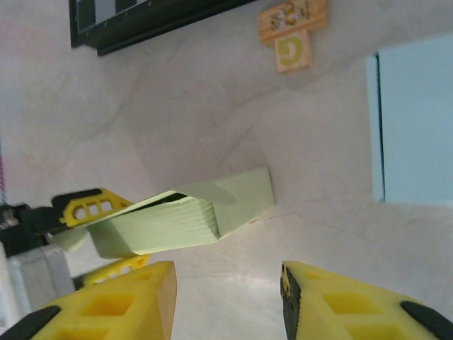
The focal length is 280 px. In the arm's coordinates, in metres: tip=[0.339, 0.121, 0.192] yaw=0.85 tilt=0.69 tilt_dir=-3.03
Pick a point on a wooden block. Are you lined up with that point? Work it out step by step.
Wooden block: pixel (293, 47)
Where the gripper would land if it went straight down: (333, 207)
Error right in the picture ≈ -0.028 m
Error up in the picture ≈ 0.140 m
Picture right, in the arm's axes = (cos(yaw), sin(yaw)) = (cos(0.85), sin(0.85)) = (0.660, 0.751)
Picture up, in the arm's axes = (-sin(yaw), cos(yaw)) = (-0.751, 0.660)
Move = error right × picture right + error up × picture up = -0.028 × (0.660, 0.751) + 0.140 × (-0.751, 0.660) = (-0.124, 0.071) m
Target = tip + move = (0.339, 0.121) + (-0.124, 0.071) = (0.215, 0.192) m
Length of the move = √((-0.124)² + 0.071²) = 0.143 m
Lined up (within 0.02 m)? 0.143 ≥ 0.02, so no
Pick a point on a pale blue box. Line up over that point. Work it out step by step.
Pale blue box: pixel (409, 77)
Where the gripper would land if it went straight down: (333, 207)
Error right in the picture ≈ 0.056 m
Error up in the picture ≈ 0.093 m
Picture right, in the arm's axes = (cos(yaw), sin(yaw)) = (cos(0.85), sin(0.85)) = (0.660, 0.751)
Picture up, in the arm's axes = (-sin(yaw), cos(yaw)) = (-0.751, 0.660)
Move = error right × picture right + error up × picture up = 0.056 × (0.660, 0.751) + 0.093 × (-0.751, 0.660) = (-0.033, 0.103) m
Target = tip + move = (0.339, 0.121) + (-0.033, 0.103) = (0.306, 0.224) m
Length of the move = √((-0.033)² + 0.103²) = 0.108 m
Lined up to begin with (within 0.02 m)? 0.108 ≥ 0.02, so no
